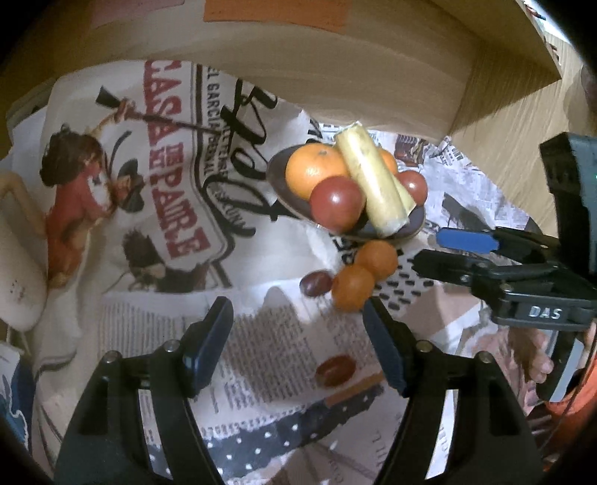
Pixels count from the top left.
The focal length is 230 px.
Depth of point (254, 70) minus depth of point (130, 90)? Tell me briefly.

124 mm more distance.

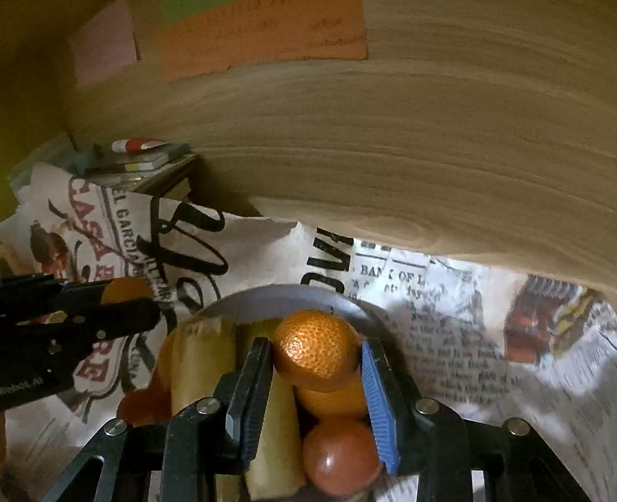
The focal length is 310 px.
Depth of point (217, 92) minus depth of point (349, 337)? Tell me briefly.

139 mm more distance.

